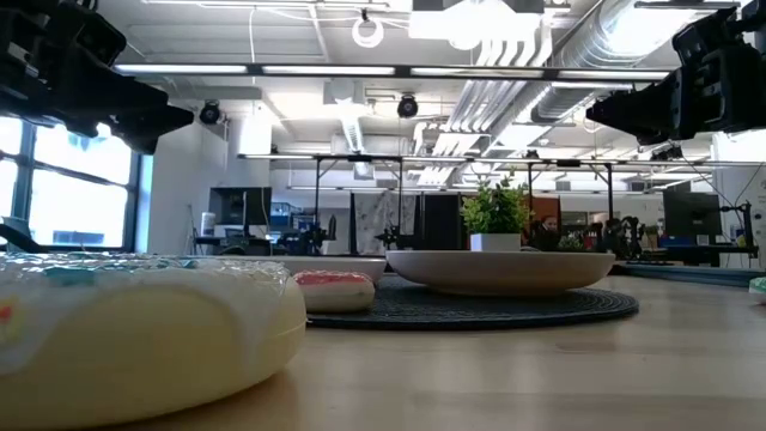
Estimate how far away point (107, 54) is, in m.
0.387
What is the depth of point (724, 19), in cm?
35.2
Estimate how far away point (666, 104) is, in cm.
38.1
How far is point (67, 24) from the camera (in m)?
0.345
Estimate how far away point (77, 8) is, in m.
0.347
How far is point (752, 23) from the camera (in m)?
0.347
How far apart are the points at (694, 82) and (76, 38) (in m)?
0.563
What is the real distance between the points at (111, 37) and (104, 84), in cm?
9.2
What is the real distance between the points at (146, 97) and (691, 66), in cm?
52.9
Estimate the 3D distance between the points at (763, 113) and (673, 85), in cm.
8.4
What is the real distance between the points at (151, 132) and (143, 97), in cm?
6.3
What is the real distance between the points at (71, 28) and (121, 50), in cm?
6.3
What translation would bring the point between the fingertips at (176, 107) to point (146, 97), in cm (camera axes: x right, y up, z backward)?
-1.1, 0.1, 2.7
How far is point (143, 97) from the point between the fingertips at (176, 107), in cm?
3.1
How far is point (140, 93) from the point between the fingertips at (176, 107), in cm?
3.2
